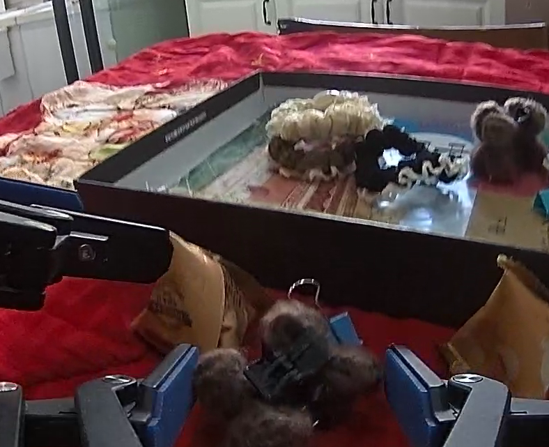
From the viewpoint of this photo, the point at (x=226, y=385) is 14.7 cm away.
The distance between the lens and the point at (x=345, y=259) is 20.6 cm.
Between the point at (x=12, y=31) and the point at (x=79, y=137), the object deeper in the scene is the point at (x=12, y=31).
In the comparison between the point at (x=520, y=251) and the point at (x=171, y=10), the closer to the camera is the point at (x=520, y=251).
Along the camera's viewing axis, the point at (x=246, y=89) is 41.0 cm out.
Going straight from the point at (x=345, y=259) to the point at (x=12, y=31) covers 295.9 cm.
